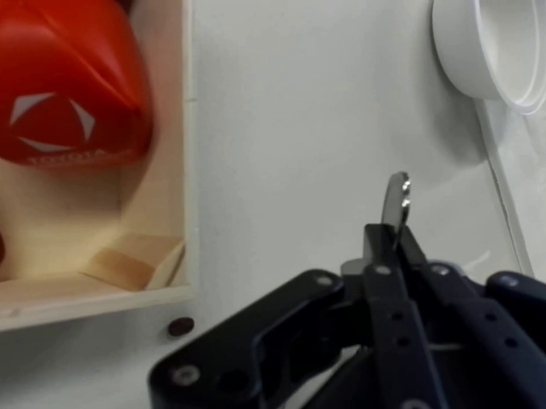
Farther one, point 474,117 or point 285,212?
point 474,117
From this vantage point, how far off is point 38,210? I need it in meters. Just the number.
0.161
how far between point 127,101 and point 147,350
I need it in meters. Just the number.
0.111
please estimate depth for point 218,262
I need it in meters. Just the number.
0.208
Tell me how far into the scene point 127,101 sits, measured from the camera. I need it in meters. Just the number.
0.128
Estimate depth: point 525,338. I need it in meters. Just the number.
0.085
